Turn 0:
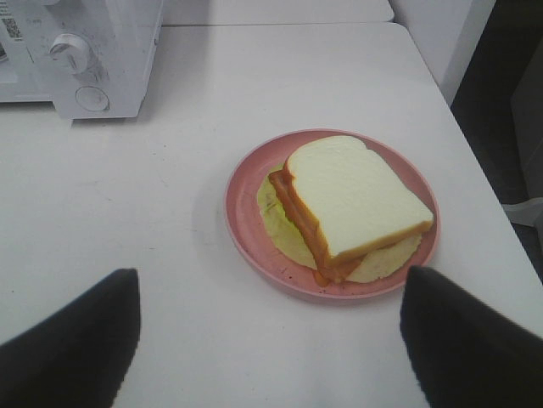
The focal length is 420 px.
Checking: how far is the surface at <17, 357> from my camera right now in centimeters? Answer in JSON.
{"result_cm": 7.4}

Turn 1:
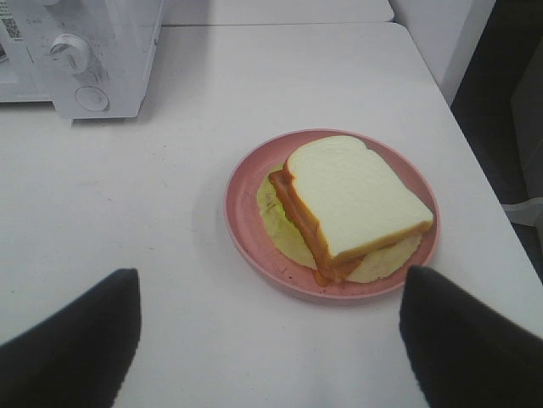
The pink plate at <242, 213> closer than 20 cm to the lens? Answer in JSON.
{"result": false}

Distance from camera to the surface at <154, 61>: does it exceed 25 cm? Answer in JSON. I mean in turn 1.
{"result": true}

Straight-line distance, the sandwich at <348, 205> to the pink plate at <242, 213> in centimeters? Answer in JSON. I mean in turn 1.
{"result_cm": 10.9}

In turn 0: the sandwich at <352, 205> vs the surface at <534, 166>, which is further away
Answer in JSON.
{"result": "surface at <534, 166>"}

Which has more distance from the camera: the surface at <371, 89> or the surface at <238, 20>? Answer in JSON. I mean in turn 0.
{"result": "surface at <238, 20>"}

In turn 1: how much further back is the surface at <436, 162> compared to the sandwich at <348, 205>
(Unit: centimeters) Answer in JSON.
{"result_cm": 11.2}

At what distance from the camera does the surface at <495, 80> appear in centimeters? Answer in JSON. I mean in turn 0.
{"result_cm": 178.1}

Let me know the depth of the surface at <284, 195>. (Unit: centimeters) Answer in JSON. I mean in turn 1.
{"result_cm": 40.7}

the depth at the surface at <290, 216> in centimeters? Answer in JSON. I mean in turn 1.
{"result_cm": 39.9}

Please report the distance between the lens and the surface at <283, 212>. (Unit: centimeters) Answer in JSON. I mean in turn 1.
{"result_cm": 40.7}

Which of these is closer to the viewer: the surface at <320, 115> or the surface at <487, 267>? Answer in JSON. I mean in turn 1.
{"result": "surface at <487, 267>"}

